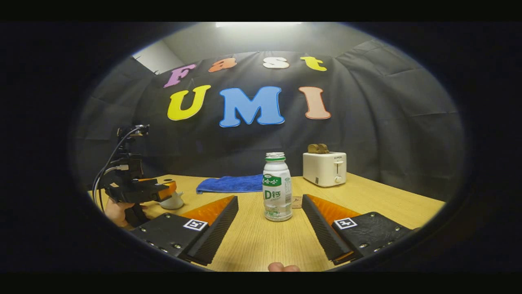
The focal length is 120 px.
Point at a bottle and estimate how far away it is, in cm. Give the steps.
Pixel: (277, 187)
Endpoints: (262, 187), (291, 186)
Size in the image = sqrt((291 - 262)**2 + (187 - 186)**2) = 29 px
Physical size ~ 5.9 cm
Distance from the camera = focal length * physical size / size in the image = 120 * 5.9 / 29 = 24.4 cm
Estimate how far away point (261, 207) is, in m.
0.330
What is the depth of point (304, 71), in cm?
57.7
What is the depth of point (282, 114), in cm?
62.4
